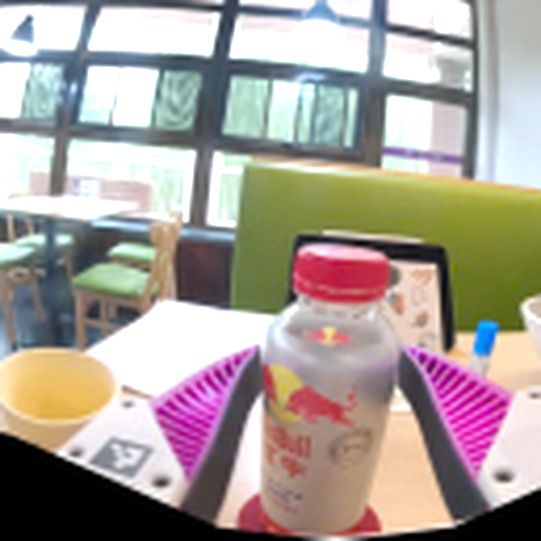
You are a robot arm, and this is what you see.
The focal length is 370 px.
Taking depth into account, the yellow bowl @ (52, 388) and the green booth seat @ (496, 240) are 115 centimetres apart.
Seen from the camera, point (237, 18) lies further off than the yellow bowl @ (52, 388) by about 223 centimetres.
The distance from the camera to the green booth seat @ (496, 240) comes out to 97 centimetres.
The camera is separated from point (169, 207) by 287 centimetres.
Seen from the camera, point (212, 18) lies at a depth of 245 centimetres.
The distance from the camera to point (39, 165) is 265 centimetres.
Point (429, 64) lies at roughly 241 centimetres from the camera.
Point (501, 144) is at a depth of 219 centimetres.
